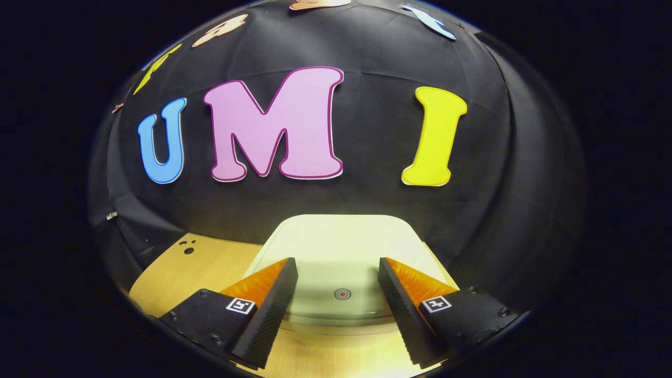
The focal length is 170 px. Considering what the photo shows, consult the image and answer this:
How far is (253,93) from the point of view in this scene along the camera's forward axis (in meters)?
0.282

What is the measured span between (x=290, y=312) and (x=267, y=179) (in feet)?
1.170

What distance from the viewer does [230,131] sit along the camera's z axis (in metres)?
0.323

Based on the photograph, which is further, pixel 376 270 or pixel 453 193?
pixel 453 193

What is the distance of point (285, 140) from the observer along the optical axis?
13.66 inches

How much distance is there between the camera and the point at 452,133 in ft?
1.081

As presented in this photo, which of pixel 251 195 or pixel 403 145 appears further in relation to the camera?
pixel 251 195

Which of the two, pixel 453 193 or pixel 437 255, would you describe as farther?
pixel 437 255

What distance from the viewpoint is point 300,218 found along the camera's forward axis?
0.272 meters

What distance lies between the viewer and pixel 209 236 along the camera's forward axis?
23.39 inches

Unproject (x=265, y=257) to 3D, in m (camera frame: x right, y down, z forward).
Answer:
(-0.080, 0.081, 0.169)

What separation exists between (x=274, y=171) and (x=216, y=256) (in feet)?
1.565

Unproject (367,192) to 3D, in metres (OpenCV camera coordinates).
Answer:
(0.080, -0.006, 0.422)

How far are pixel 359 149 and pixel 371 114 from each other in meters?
0.095

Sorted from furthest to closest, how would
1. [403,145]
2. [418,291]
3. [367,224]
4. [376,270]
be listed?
[403,145] > [367,224] > [376,270] > [418,291]

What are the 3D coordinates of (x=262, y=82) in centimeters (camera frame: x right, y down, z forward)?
(-16.3, -28.4, 27.1)

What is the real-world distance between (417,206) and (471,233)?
36.1 cm

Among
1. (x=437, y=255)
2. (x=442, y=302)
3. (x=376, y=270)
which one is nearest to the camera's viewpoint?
(x=442, y=302)

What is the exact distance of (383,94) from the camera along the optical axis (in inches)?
11.63

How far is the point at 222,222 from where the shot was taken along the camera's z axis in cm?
50.4

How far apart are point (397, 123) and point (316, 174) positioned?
0.751 ft

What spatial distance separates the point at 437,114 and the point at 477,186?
0.310 m

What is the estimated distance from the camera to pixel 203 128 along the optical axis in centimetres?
30.8
